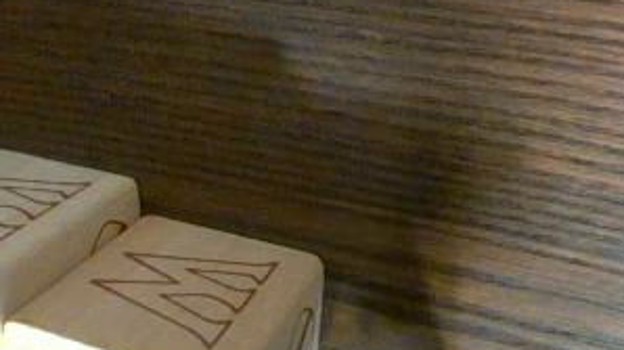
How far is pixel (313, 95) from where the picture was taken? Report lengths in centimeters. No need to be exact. 9 cm
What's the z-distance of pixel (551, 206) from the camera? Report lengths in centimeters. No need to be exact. 8 cm
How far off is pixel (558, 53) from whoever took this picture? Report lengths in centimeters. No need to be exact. 8 cm
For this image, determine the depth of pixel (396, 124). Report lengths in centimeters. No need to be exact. 9 cm
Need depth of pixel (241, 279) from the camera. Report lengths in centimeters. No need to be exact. 9 cm
